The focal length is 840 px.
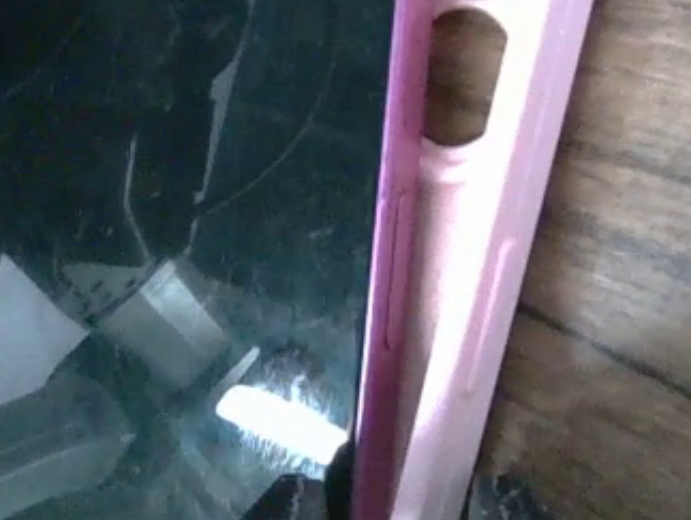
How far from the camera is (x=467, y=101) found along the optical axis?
98mm

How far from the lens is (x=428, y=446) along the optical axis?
0.304 feet

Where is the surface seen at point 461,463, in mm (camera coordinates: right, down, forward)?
(13, 23, 95)

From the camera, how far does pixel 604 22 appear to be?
0.087 metres

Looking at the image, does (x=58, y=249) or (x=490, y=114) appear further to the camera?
(x=58, y=249)

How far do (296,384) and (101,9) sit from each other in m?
0.056

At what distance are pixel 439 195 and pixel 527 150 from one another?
1.1 centimetres

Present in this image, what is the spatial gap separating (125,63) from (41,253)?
0.031 m

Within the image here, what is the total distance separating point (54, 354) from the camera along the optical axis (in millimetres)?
120

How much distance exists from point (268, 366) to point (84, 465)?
0.122ft

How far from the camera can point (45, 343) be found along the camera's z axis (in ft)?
0.399

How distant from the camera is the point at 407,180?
92 millimetres

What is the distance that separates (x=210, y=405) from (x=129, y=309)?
0.018 meters

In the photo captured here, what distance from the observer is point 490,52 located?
96 millimetres

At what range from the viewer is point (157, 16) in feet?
0.342

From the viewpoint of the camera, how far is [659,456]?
8.6 centimetres

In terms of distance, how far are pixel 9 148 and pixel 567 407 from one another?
8.6cm

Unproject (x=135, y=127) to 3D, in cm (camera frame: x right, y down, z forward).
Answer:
(-2.7, -1.7, 10.8)

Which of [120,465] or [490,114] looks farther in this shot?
[120,465]

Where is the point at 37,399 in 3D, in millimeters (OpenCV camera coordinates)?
(-44, 20, 123)

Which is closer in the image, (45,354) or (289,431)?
(289,431)
